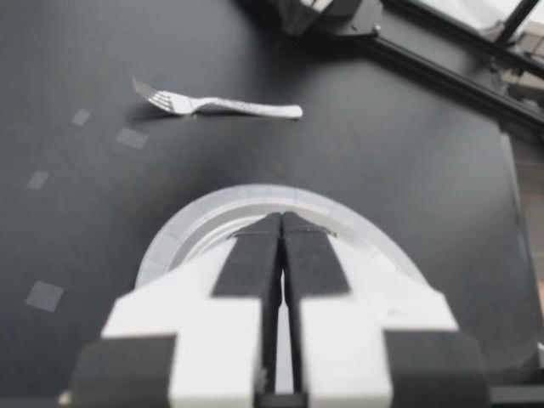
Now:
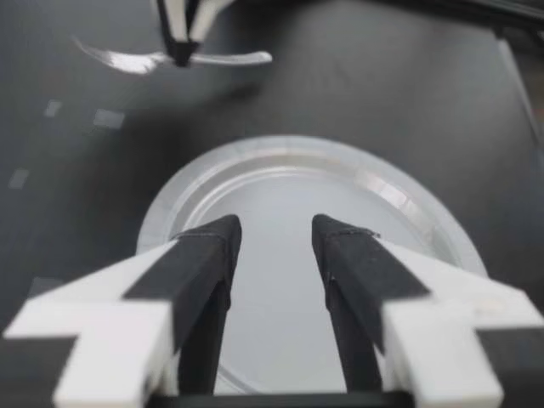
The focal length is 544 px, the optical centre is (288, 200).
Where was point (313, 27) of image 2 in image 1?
[335, 88]
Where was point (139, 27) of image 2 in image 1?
[175, 55]
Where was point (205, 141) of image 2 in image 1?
[218, 178]
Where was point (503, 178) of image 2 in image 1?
[486, 266]
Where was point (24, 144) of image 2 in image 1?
[48, 148]
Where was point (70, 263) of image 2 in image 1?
[72, 272]
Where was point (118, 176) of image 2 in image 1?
[132, 196]
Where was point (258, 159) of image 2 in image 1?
[266, 206]
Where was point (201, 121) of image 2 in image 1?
[218, 158]
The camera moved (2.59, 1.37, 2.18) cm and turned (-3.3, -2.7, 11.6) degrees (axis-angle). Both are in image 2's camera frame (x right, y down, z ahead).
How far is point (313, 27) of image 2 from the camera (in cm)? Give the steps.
In image 1: (335, 88)
Lens distortion: small
Without the rotation = (335, 88) rotated by (3.3, 2.7, -11.6) degrees = (334, 45)
Disparity in x = 334 - 313 = 21 px
Pixels from centre = 334 - 288 = 46 px
Depth = (focal length * move right - pixels from centre * move ahead) / disparity = (544 * 2.59 - 46 * 2.18) / 21 = (1408.96 - 100.28) / 21 = 1308.68 / 21 = 62.3 cm
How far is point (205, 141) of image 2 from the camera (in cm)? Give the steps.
In image 1: (218, 178)
Lens distortion: small
Without the rotation = (218, 178) rotated by (3.3, 2.7, -11.6) degrees = (237, 159)
Disparity in x = 237 - 205 = 32 px
Pixels from centre = 237 - 288 = -51 px
Depth = (focal length * move right - pixels from centre * move ahead) / disparity = (544 * 2.59 - (-51) * 2.18) / 32 = (1408.96 - (-111.18)) / 32 = 1520.14 / 32 = 47.5 cm
